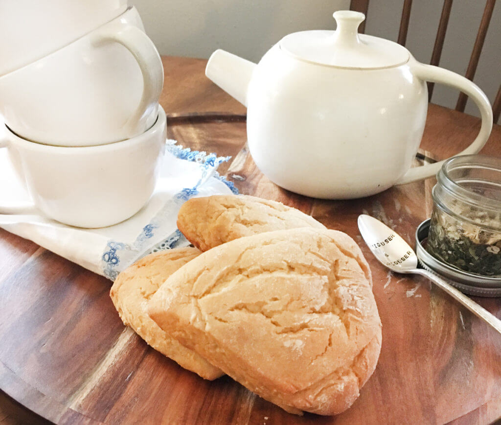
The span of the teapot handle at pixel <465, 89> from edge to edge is 7.2 cm.
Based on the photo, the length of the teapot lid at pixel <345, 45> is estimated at 9.7 cm.
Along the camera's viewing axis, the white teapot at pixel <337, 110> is 53.7 cm out.
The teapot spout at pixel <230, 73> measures 3.1 cm across.
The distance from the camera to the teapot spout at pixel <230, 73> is 60.1 cm.
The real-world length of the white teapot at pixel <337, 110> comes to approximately 22.0 cm.
